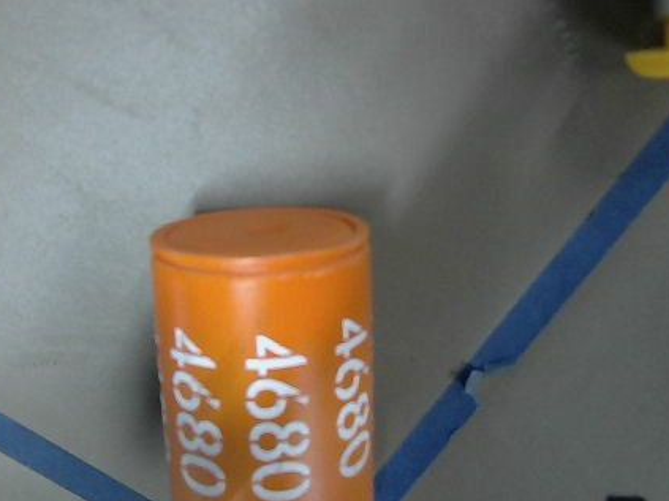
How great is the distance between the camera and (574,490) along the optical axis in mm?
200

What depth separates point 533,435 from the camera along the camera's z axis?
0.640ft

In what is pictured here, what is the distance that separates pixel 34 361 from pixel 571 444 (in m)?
0.14

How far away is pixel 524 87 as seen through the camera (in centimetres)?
17.1

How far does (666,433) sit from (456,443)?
5.6 centimetres

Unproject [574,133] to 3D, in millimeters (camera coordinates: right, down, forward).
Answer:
(57, -28, 175)

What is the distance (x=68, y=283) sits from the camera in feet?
0.58

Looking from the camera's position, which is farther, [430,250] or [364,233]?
[430,250]

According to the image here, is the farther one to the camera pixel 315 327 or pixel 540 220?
pixel 540 220

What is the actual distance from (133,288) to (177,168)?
0.106ft

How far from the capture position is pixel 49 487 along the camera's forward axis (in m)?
0.19

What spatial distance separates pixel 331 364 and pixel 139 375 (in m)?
0.07

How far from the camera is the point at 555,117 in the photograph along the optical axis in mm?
174

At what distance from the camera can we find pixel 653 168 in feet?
0.58

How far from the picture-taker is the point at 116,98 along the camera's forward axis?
16.7cm

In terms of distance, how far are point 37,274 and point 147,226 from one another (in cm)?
3.0

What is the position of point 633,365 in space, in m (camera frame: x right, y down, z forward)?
(0.077, 0.030, 0.191)

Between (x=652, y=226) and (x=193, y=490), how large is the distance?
12.4 centimetres

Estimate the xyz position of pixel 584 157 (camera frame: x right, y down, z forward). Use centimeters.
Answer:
(5.9, -2.2, 17.6)

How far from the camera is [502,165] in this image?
176 millimetres

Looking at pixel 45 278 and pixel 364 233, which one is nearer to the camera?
pixel 364 233
